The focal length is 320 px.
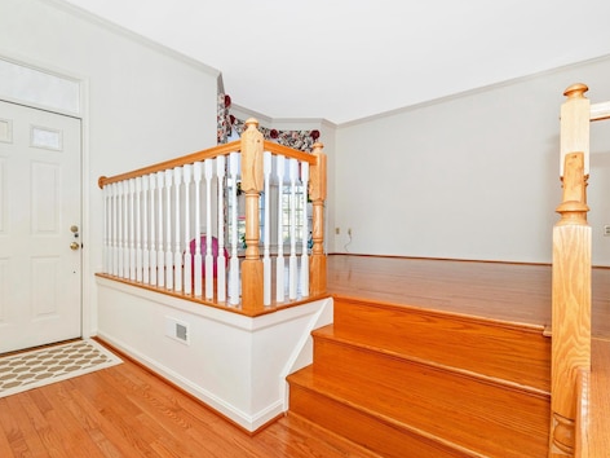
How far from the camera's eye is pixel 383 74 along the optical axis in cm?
414

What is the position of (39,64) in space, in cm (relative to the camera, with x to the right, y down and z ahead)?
(-213, -132, 233)

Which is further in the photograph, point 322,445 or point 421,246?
point 421,246

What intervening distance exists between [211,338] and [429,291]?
149cm

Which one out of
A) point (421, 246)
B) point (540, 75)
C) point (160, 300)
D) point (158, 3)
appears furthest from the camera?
point (421, 246)

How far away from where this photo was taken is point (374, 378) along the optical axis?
1664 mm

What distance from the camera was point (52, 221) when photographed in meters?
2.39

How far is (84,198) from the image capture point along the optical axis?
2.60 meters

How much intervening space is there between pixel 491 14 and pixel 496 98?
63.8 inches

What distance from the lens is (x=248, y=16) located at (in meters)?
2.87

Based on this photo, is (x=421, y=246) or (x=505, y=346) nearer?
(x=505, y=346)

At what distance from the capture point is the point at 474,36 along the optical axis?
3431 millimetres

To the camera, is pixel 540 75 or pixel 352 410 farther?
pixel 540 75

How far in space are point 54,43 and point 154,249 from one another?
6.52 feet

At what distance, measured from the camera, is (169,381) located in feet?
6.23

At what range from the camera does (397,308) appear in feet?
5.85

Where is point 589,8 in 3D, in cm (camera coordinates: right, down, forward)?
(239, -188, 311)

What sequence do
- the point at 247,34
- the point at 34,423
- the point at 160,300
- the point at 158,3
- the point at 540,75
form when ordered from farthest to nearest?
the point at 540,75 → the point at 247,34 → the point at 158,3 → the point at 160,300 → the point at 34,423

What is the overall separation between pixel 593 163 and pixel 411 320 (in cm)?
355

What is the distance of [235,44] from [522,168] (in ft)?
12.2

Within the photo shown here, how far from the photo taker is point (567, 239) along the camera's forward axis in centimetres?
113

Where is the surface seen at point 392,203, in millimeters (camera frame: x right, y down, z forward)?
(1327, -394, 5332)

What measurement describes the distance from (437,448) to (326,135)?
16.4ft
